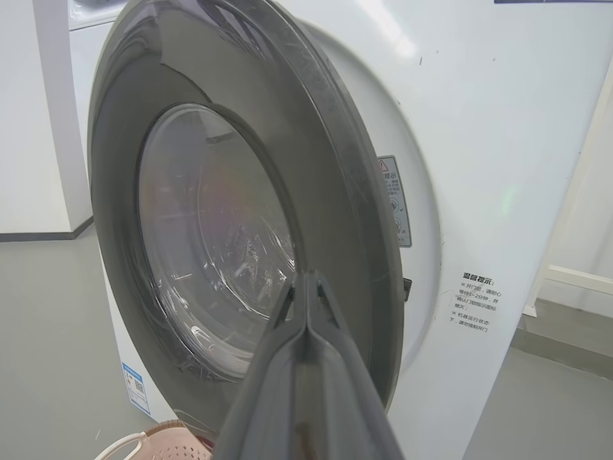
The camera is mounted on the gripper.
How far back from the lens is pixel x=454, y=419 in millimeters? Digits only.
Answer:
289
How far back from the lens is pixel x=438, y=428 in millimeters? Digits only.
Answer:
299
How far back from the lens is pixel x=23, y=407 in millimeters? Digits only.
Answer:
645
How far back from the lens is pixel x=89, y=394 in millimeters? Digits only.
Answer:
699
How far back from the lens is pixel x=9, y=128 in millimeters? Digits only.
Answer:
1617
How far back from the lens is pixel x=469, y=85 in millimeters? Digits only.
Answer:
231
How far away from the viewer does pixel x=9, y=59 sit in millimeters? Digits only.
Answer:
1529
